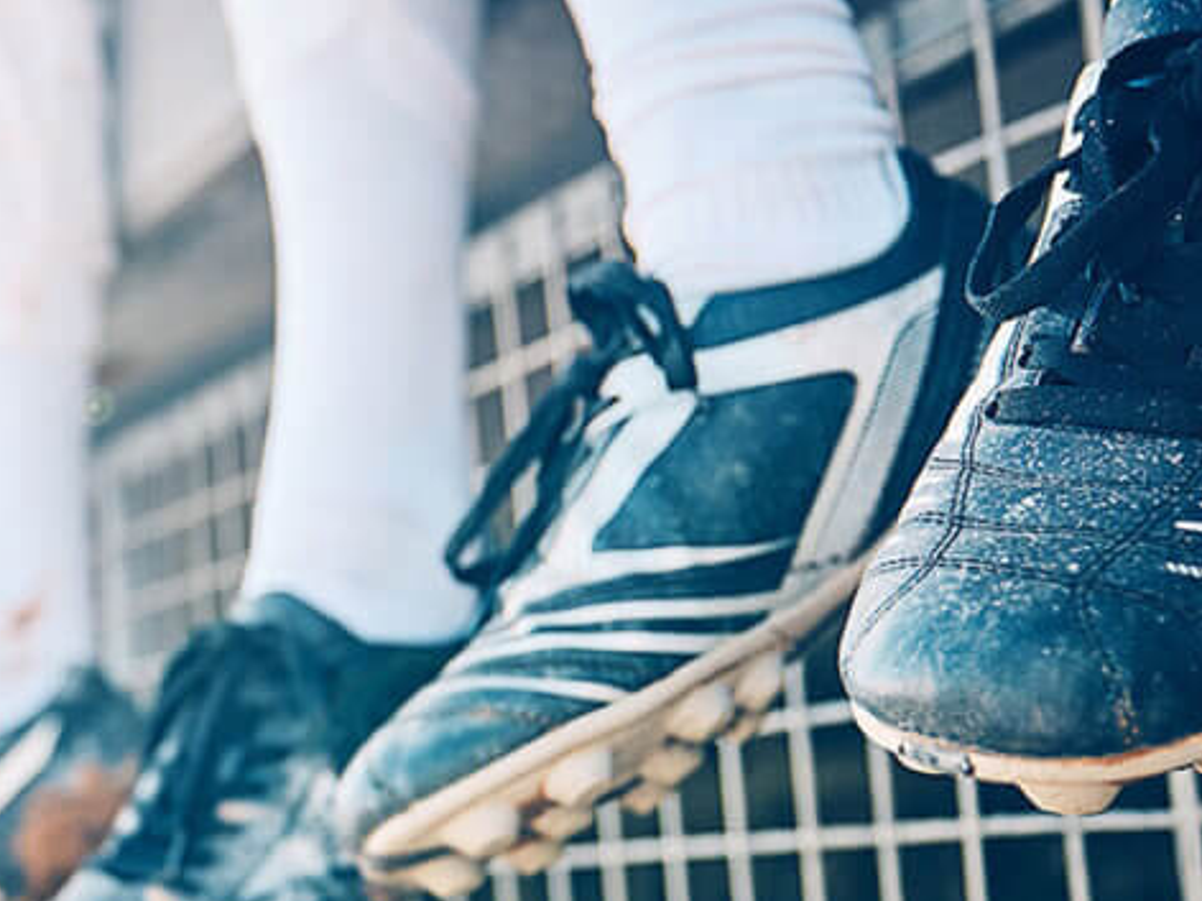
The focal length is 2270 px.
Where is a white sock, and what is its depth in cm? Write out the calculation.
Location: (366, 356)
Edge pixels: (361, 52), (366, 636)
Size in pixels = sqrt((366 - 361)**2 + (636 - 52)**2) = 584 px
True size ~ 20.0 cm
Distance from the camera = focal length * true size / size in pixels = 2270 * 20.0 / 584 = 77.7 cm
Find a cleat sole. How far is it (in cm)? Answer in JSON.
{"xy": [1129, 766], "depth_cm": 47.1}
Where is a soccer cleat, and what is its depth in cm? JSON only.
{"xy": [1198, 404], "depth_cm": 50.0}
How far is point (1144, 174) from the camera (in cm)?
51.4
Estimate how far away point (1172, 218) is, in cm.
51.8
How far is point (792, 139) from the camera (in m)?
0.640
